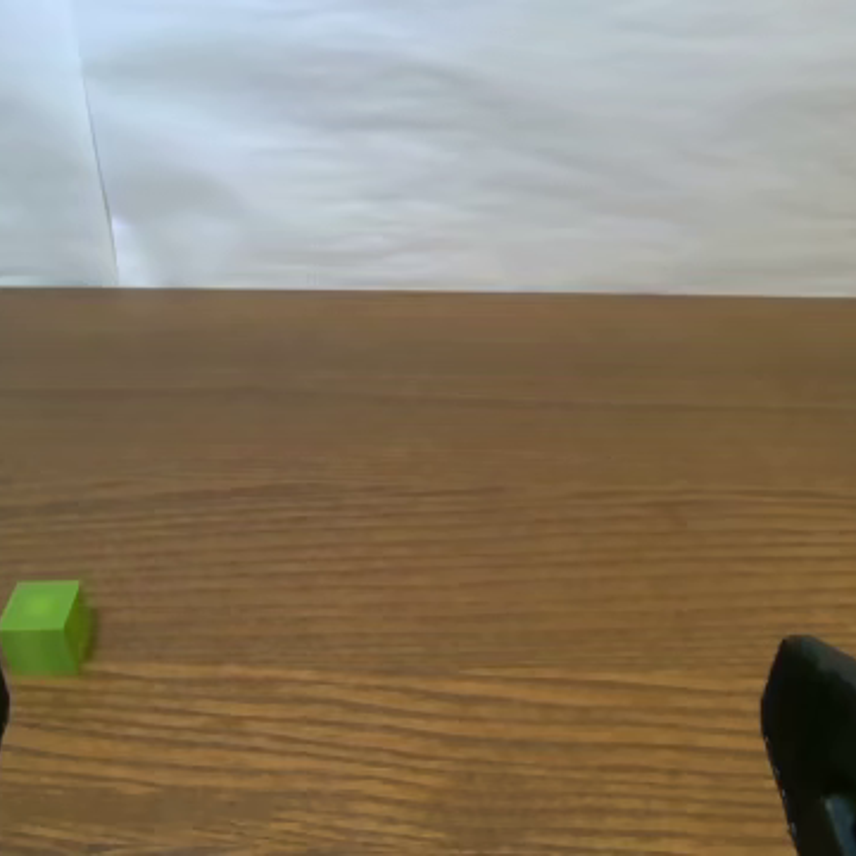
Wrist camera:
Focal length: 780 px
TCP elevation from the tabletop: 17.1 cm.
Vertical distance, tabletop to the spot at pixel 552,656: 0.0 cm.
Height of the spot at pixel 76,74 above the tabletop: 15.8 cm.
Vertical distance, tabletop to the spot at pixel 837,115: 13.6 cm.
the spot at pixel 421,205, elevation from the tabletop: 6.8 cm.
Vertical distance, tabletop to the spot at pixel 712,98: 14.6 cm.
